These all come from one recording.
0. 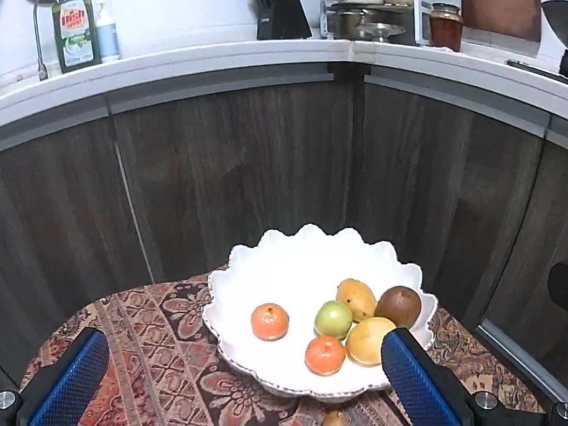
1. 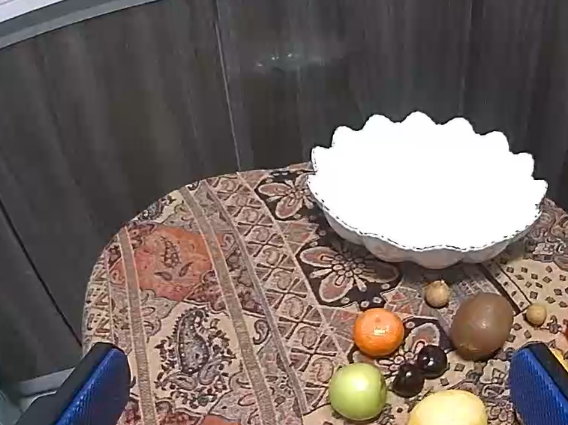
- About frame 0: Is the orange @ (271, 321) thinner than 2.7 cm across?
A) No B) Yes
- A)
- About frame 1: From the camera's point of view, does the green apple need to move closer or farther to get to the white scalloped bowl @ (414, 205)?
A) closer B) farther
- B)
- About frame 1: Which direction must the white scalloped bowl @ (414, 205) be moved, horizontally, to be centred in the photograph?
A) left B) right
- A)
